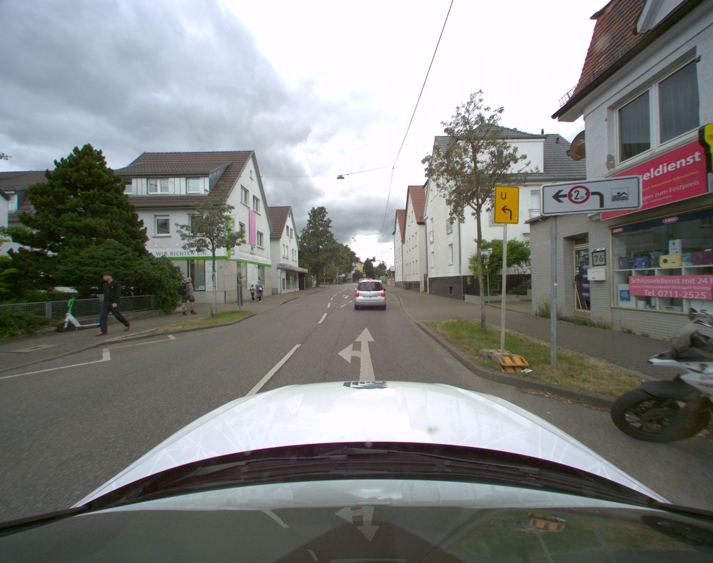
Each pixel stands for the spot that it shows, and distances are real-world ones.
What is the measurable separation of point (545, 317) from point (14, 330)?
51.7 feet

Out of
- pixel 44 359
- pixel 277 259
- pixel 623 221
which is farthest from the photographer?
pixel 277 259

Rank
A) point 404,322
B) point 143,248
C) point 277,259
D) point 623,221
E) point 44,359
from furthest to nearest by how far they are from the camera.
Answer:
point 277,259 > point 143,248 > point 404,322 > point 623,221 > point 44,359

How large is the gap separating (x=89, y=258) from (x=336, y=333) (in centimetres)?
1034

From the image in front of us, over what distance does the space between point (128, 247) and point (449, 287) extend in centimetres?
1887

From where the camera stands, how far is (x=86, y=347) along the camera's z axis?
6.67m

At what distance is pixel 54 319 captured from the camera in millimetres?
8259

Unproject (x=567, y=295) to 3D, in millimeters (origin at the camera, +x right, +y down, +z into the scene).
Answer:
(6483, 484, 8389)

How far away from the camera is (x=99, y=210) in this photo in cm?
1227

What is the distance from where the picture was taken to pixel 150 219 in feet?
60.3

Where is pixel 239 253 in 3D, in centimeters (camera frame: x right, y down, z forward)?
(-947, -207, 2069)

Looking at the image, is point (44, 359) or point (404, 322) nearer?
point (44, 359)

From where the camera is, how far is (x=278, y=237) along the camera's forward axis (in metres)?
31.4

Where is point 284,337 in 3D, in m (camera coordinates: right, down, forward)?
(-2.13, 1.57, 7.39)

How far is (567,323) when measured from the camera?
314 inches

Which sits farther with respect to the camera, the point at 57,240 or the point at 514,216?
the point at 57,240

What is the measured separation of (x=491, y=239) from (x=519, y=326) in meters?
10.2

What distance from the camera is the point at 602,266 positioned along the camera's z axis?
7.08 metres

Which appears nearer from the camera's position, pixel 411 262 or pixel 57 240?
pixel 57 240

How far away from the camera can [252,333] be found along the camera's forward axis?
26.7 feet

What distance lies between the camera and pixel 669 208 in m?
5.50

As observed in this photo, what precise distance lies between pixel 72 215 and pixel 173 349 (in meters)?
9.97

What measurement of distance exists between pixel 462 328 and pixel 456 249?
1095cm
